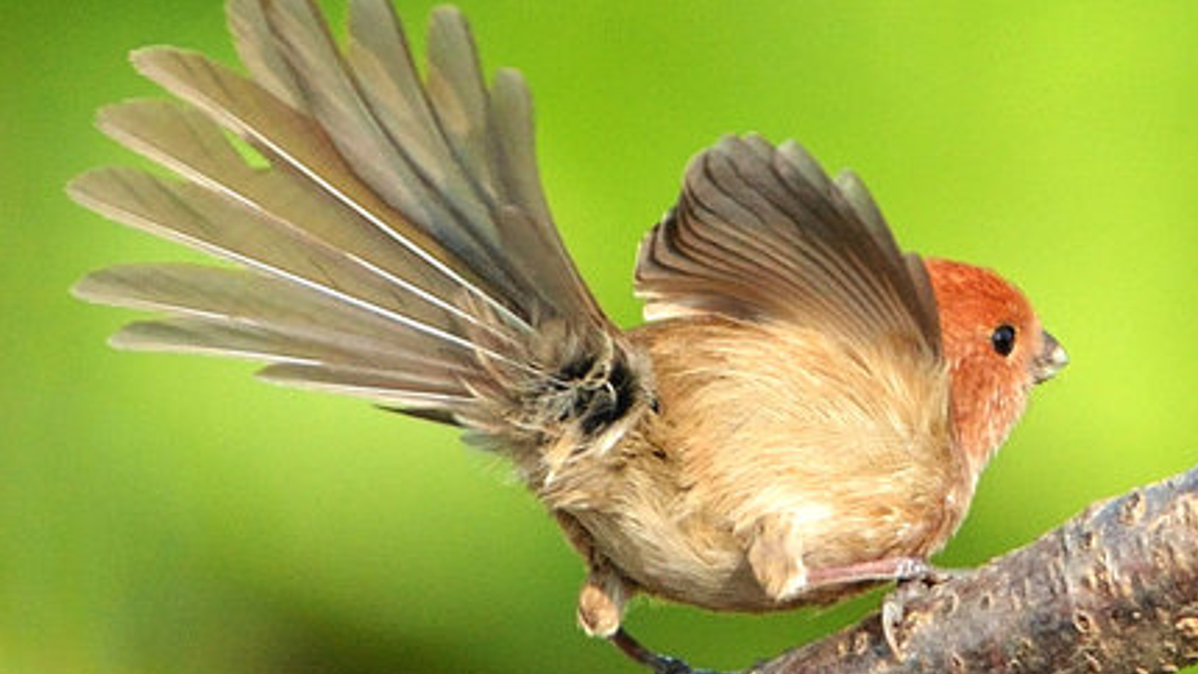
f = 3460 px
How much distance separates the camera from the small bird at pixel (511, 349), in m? Its depth is about 0.355 metres.
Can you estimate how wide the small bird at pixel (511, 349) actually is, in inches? About 1.5 inches, judging by the image.
